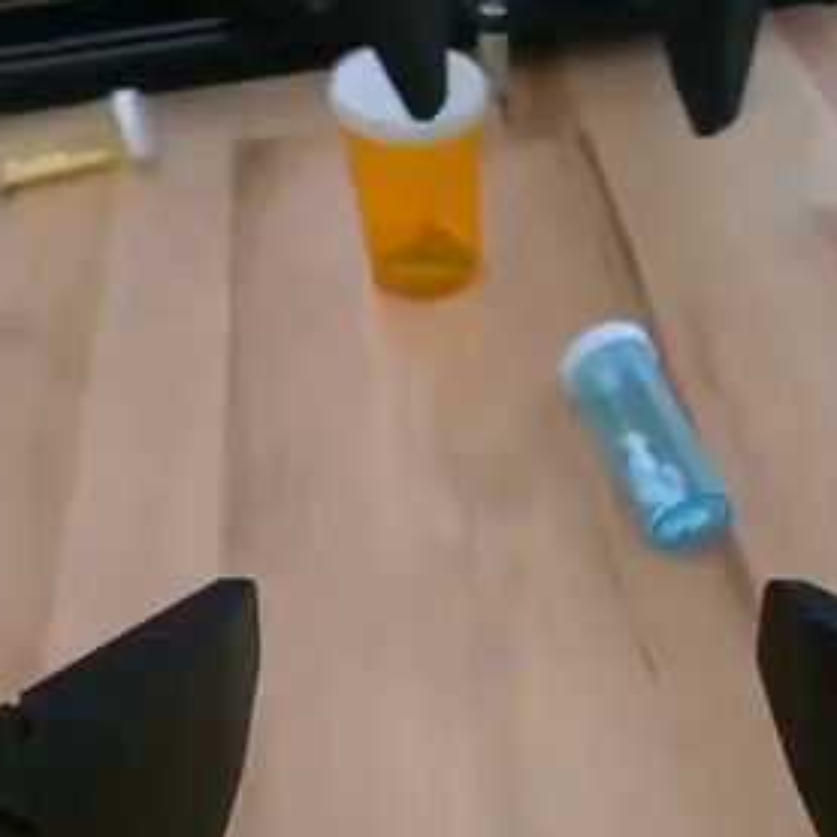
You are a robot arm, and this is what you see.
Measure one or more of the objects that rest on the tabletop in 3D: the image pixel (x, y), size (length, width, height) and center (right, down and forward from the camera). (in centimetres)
- blue transparent vial: [611, 373], [6.2, 2.4, 2.4], [6.2, 0.6, 26.7] cm

